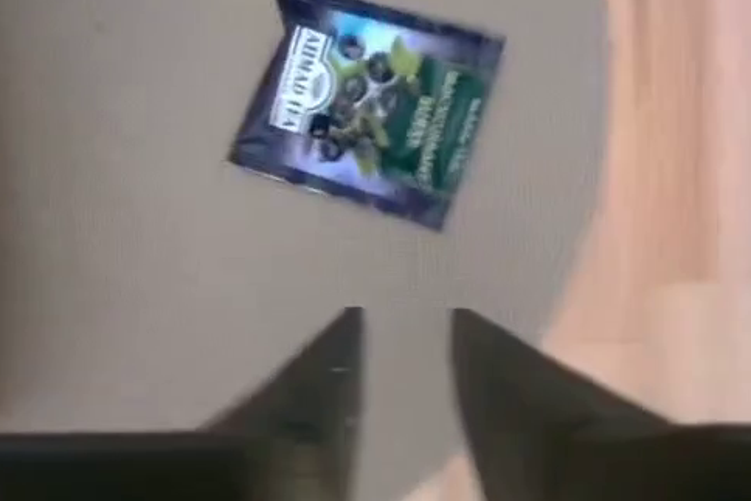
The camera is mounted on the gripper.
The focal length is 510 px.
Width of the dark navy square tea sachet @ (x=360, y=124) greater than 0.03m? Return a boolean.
true
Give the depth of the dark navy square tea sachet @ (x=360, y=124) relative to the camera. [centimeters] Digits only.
16.6
